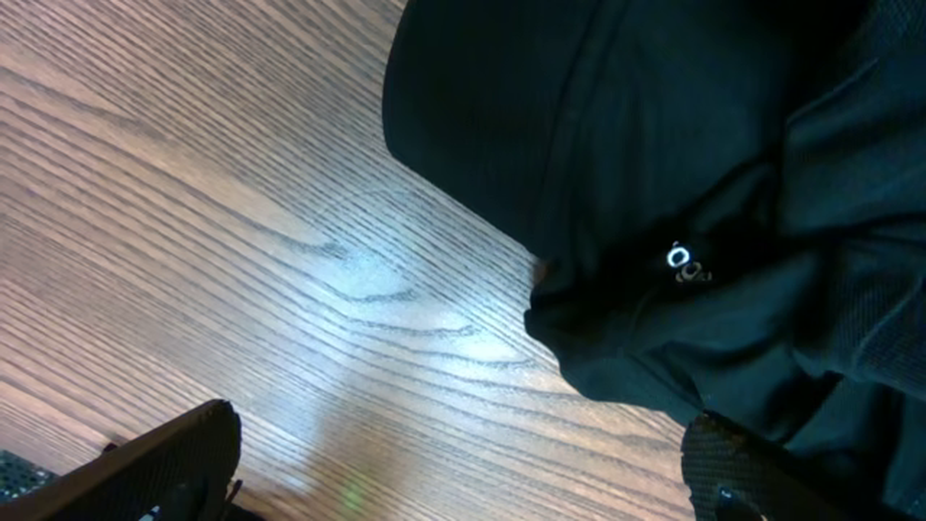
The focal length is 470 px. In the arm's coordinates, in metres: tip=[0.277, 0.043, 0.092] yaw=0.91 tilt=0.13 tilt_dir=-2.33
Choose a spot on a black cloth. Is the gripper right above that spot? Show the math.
Black cloth: pixel (680, 138)
Going straight down, the gripper lands at: (495, 237)
Gap right in the image: about 0.057 m
Gap up in the image: about 0.043 m
Image right, in the arm's axes = (cos(yaw), sin(yaw)) = (cos(0.91), sin(0.91)) = (0.614, 0.790)
Image up, in the arm's axes = (-sin(yaw), cos(yaw)) = (-0.790, 0.614)
Move = gap right * image right + gap up * image up = 0.057 * (0.614, 0.790) + 0.043 * (-0.790, 0.614) = (0.001, 0.071) m
New position = tip + move = (0.277, 0.043) + (0.001, 0.071) = (0.278, 0.114) m
Distance to move = sqrt(0.001^2 + 0.071^2) = 0.071 m
Lined up (within 0.02 m)? 0.071 >= 0.02, so no
